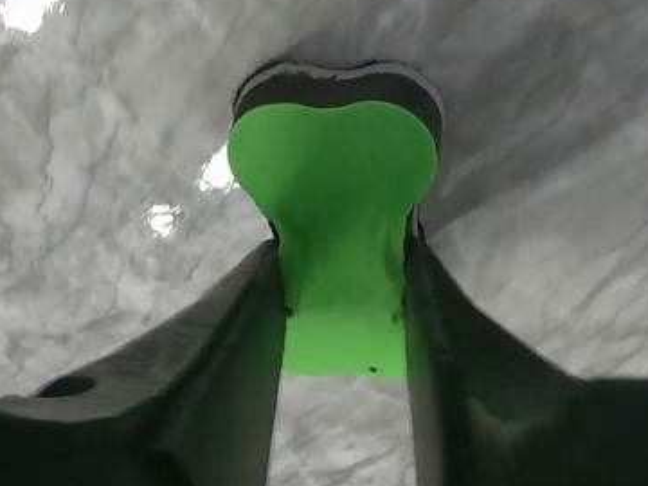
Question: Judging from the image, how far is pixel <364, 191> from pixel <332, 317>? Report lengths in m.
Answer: About 0.034 meters

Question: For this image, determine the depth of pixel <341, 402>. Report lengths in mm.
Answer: About 203 millimeters

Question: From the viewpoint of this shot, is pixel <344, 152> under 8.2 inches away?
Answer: Yes

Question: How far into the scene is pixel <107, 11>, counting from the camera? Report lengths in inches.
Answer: About 5.0 inches

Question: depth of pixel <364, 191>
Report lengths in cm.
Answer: About 12.2 centimeters

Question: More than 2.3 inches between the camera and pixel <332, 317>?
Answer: Yes

